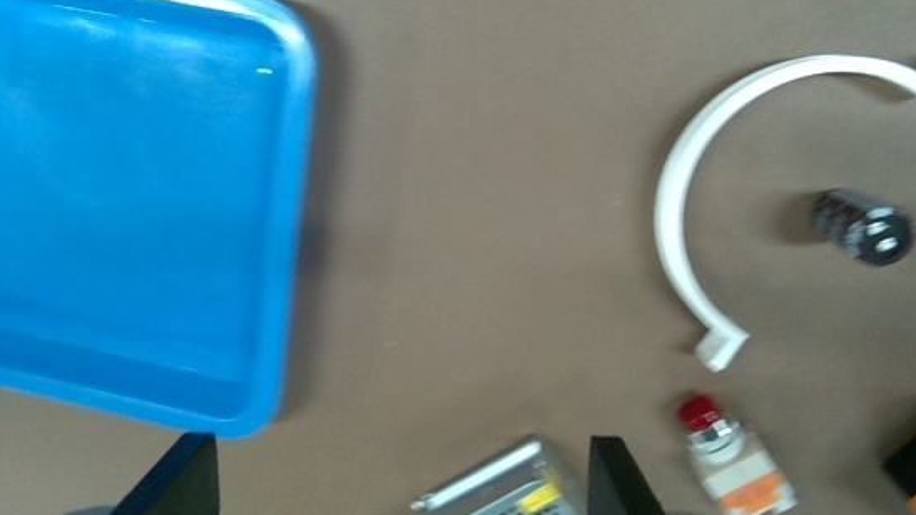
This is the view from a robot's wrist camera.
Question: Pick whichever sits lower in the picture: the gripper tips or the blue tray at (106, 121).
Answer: the gripper tips

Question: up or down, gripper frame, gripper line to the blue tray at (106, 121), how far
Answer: up by 10.7 centimetres

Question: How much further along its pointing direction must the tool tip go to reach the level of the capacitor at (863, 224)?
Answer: about 14.9 centimetres

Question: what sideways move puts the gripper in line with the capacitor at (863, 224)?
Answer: right by 21.1 centimetres

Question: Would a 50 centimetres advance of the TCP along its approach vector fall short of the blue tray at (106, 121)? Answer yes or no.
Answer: no

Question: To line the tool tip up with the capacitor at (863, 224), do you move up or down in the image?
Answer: up

